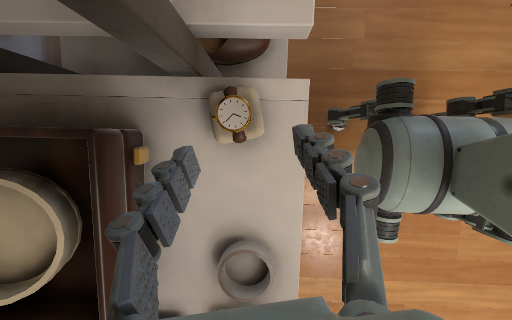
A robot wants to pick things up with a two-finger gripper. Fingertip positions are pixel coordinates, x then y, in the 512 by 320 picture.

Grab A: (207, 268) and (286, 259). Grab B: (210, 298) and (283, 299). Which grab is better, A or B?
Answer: A

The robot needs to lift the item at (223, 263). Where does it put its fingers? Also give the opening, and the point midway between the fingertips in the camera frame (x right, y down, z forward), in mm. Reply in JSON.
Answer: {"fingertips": [[210, 262], [284, 271]], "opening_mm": 83, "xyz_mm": [-10, 119, 247]}

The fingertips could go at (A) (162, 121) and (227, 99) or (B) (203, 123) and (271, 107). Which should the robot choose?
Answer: B

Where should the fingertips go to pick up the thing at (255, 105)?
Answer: [[203, 123], [272, 110]]

